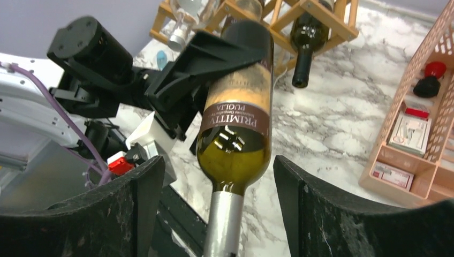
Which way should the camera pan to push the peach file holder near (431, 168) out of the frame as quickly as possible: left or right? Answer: left
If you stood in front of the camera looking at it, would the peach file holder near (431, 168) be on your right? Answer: no
